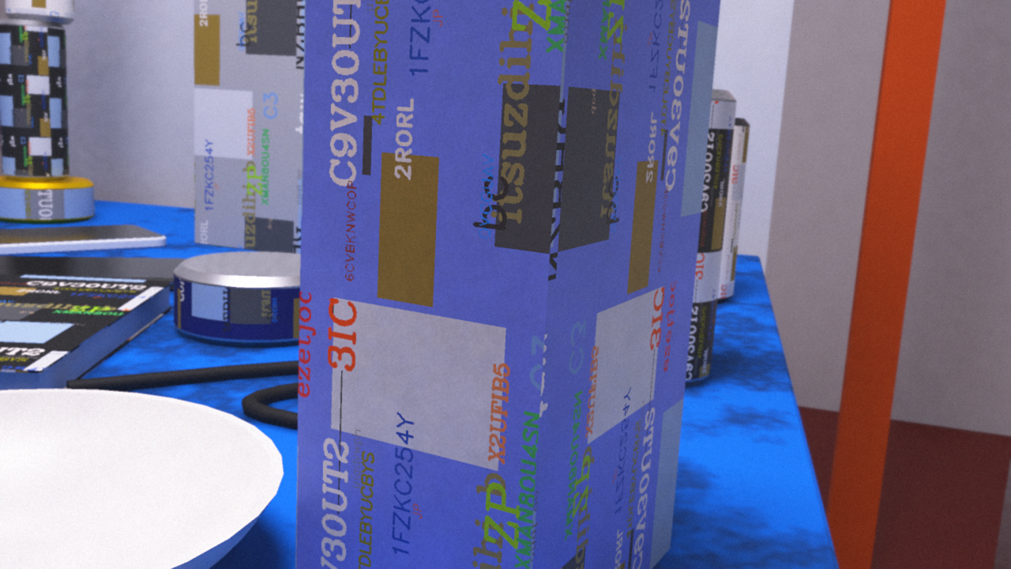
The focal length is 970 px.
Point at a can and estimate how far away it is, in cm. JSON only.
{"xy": [33, 100], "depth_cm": 81.6}
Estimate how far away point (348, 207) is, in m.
0.200
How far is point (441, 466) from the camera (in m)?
0.198
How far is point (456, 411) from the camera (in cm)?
19.4
